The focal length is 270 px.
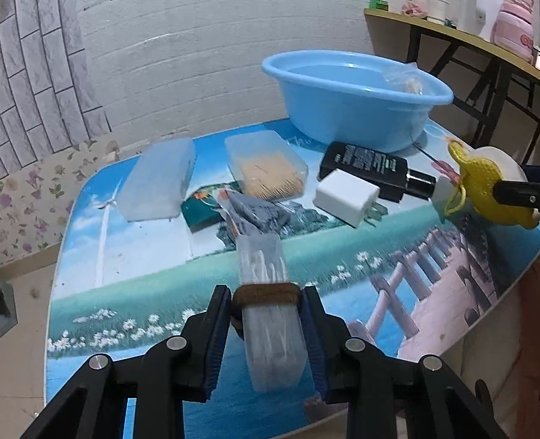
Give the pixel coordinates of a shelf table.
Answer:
(477,39)

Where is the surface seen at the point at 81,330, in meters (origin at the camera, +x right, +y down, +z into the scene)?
(-0.147, 0.086, 0.154)

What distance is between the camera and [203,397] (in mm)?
62

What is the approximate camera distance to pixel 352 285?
17.8 cm

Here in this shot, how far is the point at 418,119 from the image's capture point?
25.1cm

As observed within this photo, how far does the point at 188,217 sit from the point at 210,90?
63.9cm

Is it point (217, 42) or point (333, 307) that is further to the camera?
point (217, 42)

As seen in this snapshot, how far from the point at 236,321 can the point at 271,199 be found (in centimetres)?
14.4

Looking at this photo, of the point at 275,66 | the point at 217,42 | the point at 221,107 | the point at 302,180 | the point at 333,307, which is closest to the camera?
the point at 333,307

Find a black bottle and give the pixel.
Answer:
(370, 163)

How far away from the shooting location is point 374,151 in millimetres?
266

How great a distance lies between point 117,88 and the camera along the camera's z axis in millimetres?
592

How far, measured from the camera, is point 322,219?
226mm

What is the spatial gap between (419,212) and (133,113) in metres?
0.767

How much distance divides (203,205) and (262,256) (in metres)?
0.114

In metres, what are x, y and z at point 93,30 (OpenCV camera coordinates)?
(-0.459, -0.503, 0.445)

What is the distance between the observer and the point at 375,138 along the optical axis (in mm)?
267

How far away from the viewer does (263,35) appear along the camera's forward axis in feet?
2.125

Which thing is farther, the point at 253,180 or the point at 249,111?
the point at 249,111
